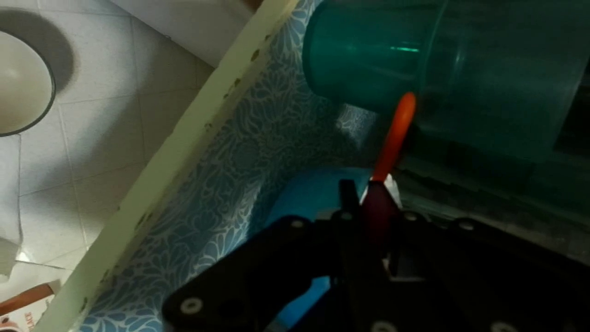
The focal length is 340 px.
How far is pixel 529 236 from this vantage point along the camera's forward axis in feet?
1.033

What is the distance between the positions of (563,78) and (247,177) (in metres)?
0.161

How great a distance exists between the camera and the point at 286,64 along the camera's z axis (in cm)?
20.6

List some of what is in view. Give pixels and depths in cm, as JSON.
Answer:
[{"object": "teal-blue bowl", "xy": [313, 188], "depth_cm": 21.9}, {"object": "teal-green cup", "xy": [368, 56], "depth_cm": 19.8}, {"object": "reddish-orange spoon", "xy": [392, 138], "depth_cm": 16.1}]

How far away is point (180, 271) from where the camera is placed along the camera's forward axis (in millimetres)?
183

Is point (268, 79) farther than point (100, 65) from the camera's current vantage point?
No

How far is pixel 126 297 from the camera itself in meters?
0.159

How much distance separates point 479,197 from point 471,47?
234 mm

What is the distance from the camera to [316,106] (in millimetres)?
246

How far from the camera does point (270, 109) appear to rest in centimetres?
20.4

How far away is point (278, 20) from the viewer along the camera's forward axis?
190 millimetres

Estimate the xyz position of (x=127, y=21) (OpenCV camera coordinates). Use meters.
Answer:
(-0.234, -0.202, 0.467)

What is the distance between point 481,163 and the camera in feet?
1.184

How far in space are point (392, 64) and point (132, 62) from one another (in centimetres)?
43.0

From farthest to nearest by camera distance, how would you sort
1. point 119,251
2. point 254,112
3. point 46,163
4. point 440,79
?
point 46,163
point 254,112
point 440,79
point 119,251

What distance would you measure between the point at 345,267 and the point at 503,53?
0.427 feet

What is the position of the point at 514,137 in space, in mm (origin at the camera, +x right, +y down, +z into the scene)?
(106, -15, 165)

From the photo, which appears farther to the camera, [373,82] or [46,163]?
[46,163]
